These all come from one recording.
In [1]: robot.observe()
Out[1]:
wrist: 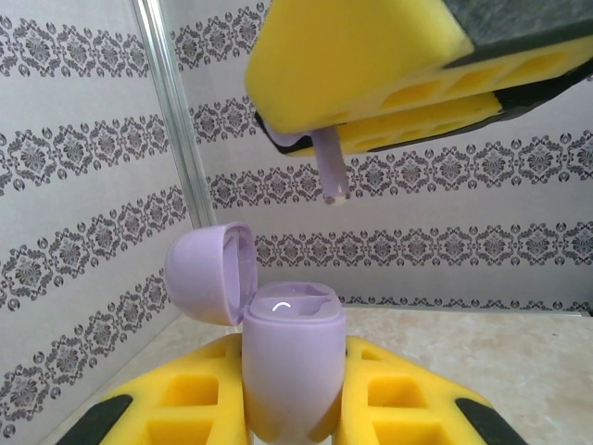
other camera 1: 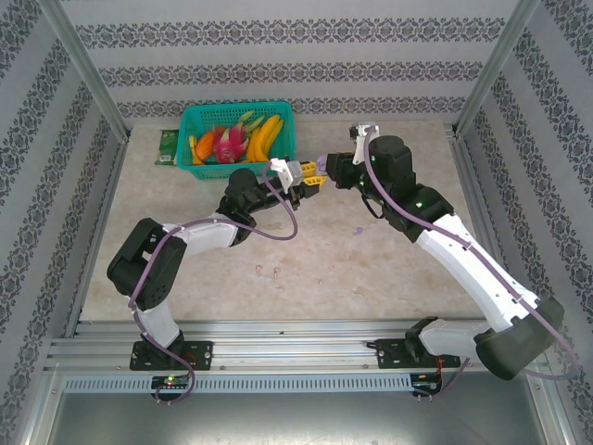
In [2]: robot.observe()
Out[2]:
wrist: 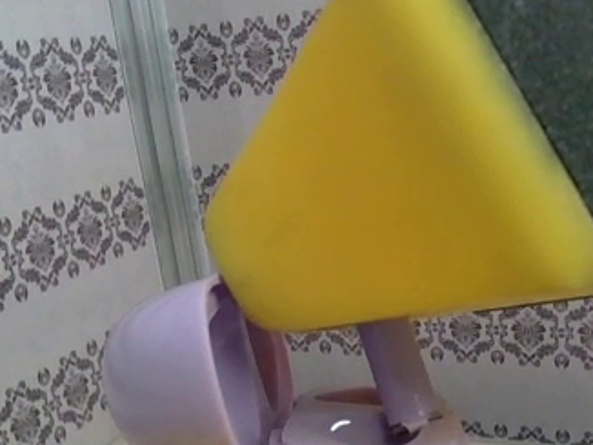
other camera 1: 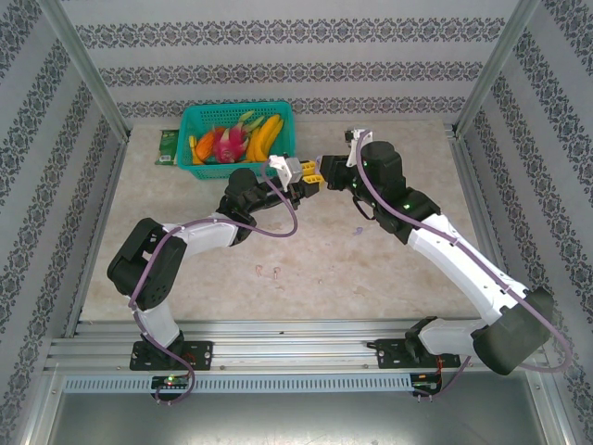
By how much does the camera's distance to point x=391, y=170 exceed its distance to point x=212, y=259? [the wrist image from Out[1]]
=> 526 mm
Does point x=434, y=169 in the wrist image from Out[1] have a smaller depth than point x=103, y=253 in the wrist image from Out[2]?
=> Yes
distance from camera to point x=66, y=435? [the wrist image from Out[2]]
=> 642 mm
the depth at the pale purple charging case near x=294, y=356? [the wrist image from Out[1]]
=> 67 mm
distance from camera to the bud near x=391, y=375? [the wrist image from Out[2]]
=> 77 mm
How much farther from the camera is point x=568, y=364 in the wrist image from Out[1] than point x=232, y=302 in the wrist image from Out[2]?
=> 336 mm
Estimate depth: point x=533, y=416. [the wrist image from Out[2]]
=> 653 mm
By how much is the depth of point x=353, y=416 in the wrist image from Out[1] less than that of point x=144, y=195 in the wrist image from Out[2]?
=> 682 mm
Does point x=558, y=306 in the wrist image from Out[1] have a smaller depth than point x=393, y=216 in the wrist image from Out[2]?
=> No
